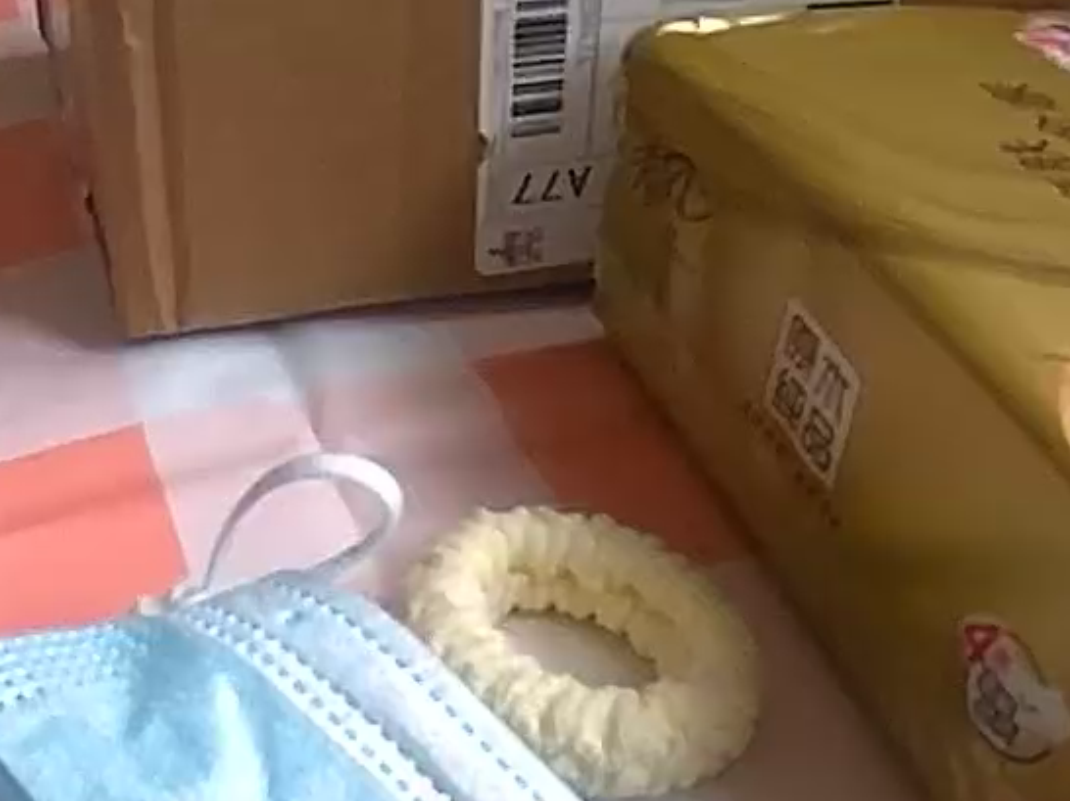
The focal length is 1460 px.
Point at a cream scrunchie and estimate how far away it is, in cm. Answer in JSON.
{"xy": [618, 745], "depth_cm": 17.1}
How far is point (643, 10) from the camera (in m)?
0.213
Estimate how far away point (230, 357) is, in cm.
24.2
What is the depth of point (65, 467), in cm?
22.4
